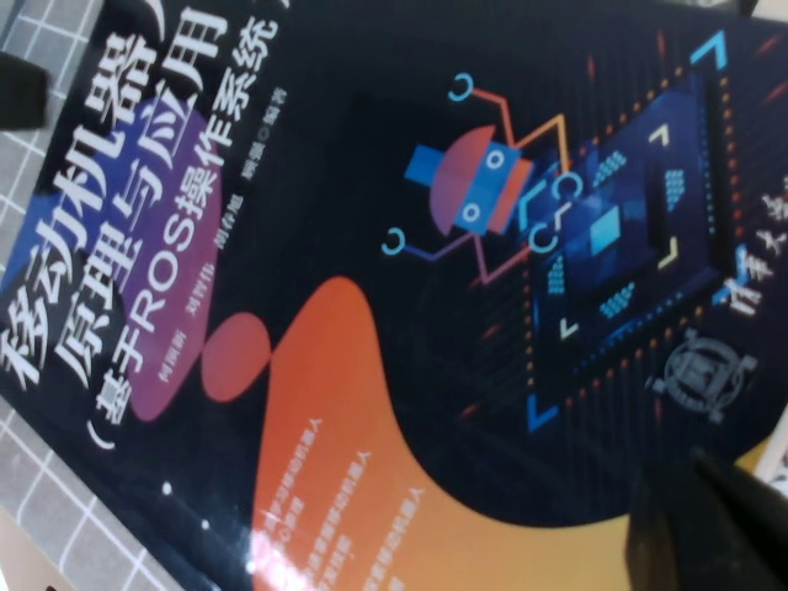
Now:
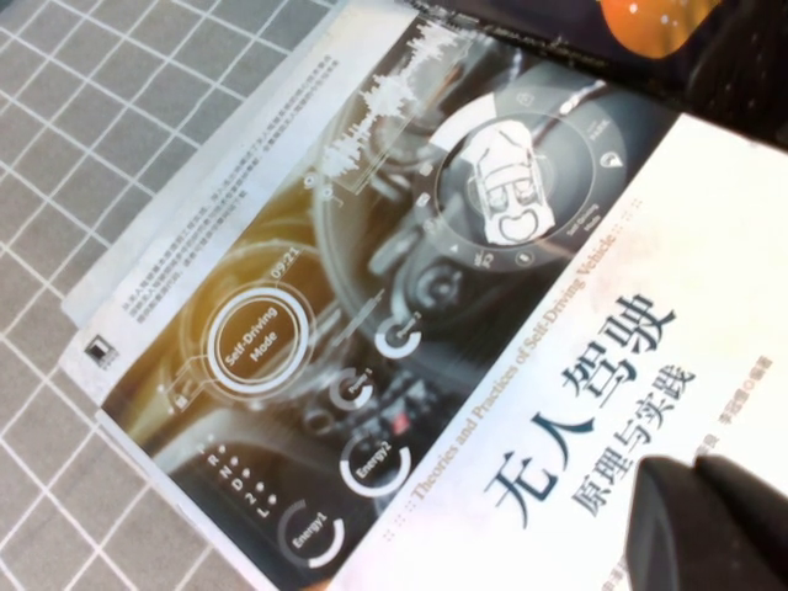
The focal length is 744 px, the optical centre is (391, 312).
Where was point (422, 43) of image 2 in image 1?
out of view
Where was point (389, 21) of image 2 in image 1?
out of view
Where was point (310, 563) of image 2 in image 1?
out of view
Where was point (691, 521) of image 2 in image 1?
on the gripper
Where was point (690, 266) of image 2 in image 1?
out of view
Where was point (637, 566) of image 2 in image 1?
on the gripper
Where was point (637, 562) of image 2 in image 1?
on the gripper
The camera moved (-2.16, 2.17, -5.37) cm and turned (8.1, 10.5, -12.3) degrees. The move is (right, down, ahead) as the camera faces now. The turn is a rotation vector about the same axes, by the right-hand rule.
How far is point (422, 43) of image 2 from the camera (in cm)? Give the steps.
In image 1: out of view, so can't triangulate
Depth by eye ≈ 28.6 cm
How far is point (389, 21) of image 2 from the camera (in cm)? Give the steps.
In image 1: out of view, so can't triangulate
Depth by eye ≈ 29.5 cm
